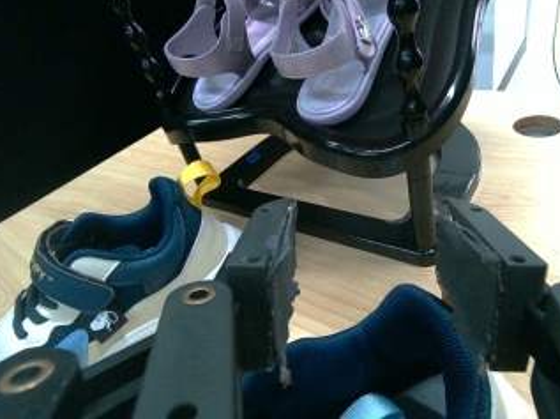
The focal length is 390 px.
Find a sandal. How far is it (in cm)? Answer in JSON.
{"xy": [324, 103], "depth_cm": 26.4}
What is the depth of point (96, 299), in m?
0.229
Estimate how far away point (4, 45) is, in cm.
79.4
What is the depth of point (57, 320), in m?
0.235
